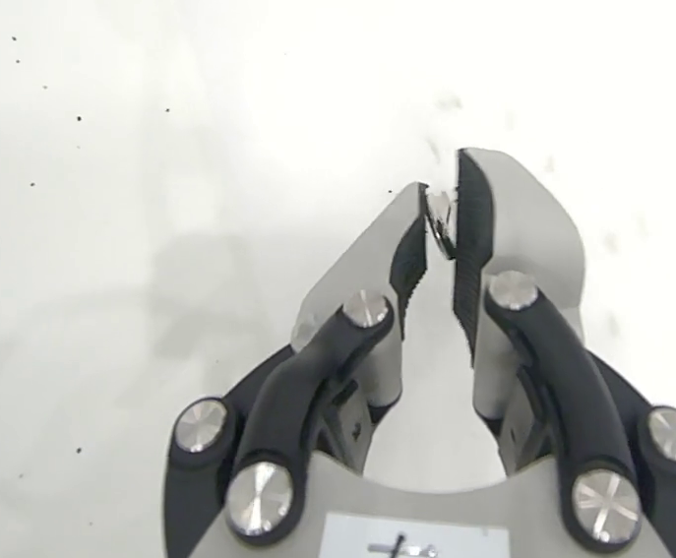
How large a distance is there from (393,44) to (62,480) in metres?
0.178

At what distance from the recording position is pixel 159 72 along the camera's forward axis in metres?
0.155

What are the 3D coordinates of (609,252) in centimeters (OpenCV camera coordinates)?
(9.3, -0.8, 15.1)

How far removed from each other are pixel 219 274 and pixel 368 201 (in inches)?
2.09

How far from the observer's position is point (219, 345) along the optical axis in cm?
16.1

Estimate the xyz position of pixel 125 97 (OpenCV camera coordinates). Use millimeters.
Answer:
(-71, -60, 157)

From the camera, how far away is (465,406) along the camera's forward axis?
15.7 cm

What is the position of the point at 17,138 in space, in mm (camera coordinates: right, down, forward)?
(-107, -47, 161)

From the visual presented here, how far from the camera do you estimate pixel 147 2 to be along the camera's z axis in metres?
0.154

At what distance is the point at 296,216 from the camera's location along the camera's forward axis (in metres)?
0.156

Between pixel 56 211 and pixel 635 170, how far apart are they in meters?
0.197

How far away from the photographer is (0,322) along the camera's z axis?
16.6 cm

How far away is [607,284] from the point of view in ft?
0.500

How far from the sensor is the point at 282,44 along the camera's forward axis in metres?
0.152

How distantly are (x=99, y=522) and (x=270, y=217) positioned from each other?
109mm

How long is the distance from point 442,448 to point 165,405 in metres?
0.088

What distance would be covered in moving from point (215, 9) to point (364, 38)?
0.053 meters

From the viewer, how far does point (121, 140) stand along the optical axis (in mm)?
158
